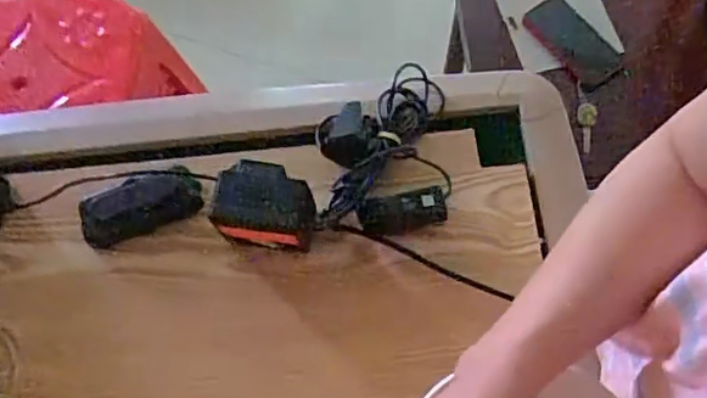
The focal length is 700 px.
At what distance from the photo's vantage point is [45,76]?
96.9 cm

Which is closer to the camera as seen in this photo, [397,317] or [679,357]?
[679,357]

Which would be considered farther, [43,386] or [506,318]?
[43,386]

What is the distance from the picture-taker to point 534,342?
1.295 ft

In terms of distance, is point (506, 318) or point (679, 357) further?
point (506, 318)

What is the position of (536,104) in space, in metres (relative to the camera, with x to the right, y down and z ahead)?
(0.180, -0.092, 0.686)

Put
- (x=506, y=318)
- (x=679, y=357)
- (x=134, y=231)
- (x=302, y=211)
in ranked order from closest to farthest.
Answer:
(x=679, y=357) < (x=506, y=318) < (x=302, y=211) < (x=134, y=231)

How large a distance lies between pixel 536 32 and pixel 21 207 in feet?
2.58

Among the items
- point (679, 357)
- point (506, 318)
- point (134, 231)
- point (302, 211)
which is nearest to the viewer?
point (679, 357)

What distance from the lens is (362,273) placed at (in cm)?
61.6

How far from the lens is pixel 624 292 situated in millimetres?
402

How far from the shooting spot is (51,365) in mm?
618

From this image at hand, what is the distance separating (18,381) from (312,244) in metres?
0.28

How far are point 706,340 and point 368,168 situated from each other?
14.07 inches

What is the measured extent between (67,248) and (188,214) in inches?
4.50

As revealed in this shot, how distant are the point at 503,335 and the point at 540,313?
25 mm

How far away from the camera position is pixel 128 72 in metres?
1.01

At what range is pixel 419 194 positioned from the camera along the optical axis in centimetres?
63.8

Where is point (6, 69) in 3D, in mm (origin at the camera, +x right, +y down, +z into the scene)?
(-453, -167, 951)

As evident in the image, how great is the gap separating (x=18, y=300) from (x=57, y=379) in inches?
3.28

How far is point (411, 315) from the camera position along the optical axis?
0.60 m

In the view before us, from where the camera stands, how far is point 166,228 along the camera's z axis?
2.155 feet

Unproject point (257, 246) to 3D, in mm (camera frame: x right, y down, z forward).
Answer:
(-85, 44, 629)
